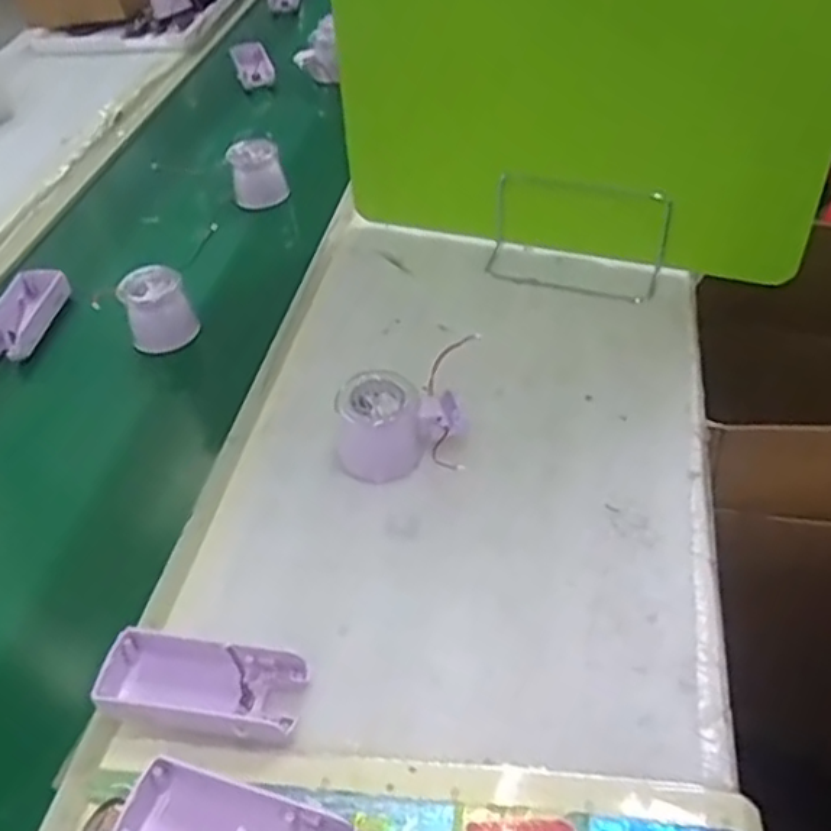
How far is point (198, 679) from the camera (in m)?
0.451
